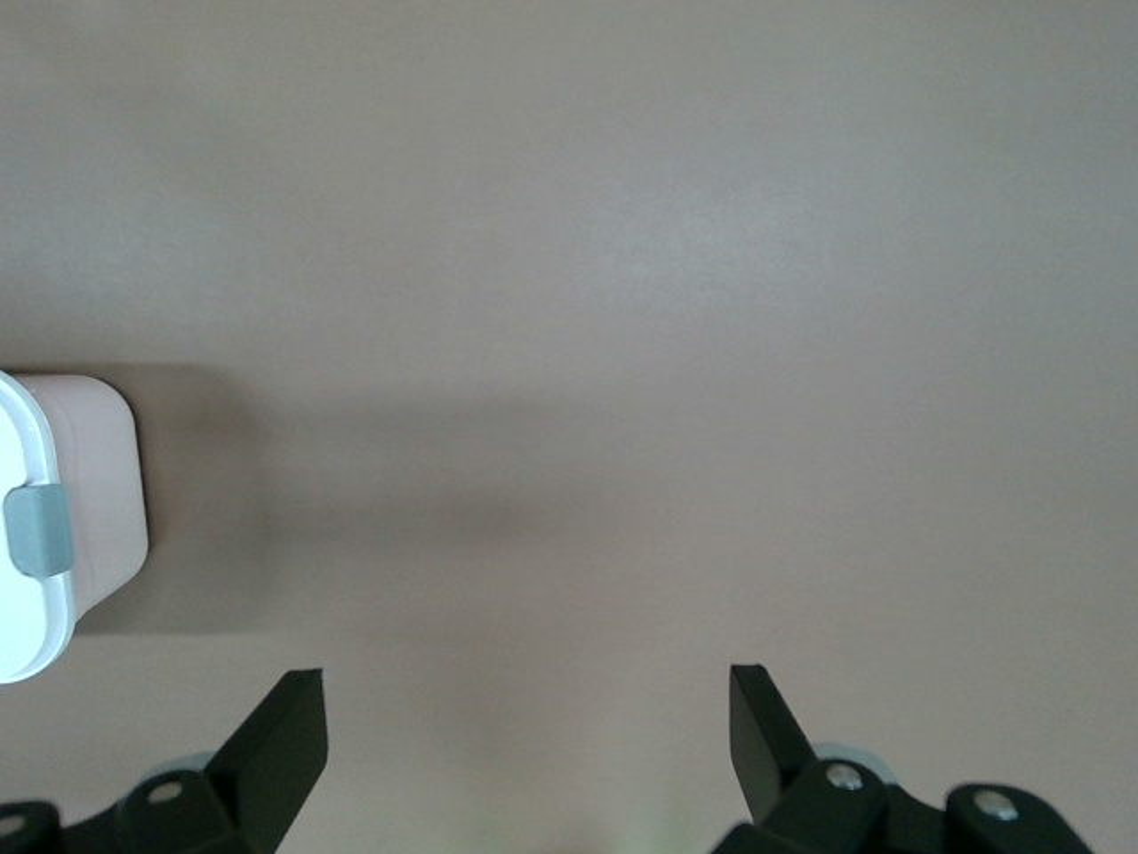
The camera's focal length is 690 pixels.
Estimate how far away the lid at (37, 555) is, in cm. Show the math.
Real size ≈ 19.5 cm
Endpoints: (37, 406), (37, 671)
Apparent size = 671 - 406 = 265 px
Distance = focal length · real size / apparent size = 690 · 19.5 / 265 = 50.8 cm
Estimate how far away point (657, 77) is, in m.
0.554
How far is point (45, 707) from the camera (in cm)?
67.3
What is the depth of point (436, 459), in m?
0.616
